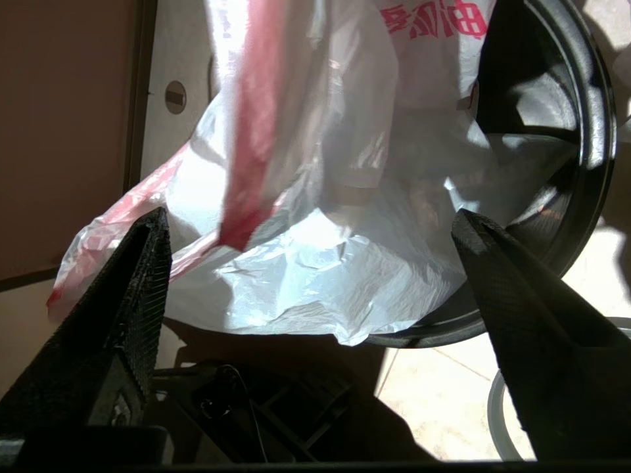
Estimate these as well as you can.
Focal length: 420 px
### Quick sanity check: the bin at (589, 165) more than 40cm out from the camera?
no

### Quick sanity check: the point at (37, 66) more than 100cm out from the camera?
no

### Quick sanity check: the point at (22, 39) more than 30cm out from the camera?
yes

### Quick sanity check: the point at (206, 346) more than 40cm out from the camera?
yes

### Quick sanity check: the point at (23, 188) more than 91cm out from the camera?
no

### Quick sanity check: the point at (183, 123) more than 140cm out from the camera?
no

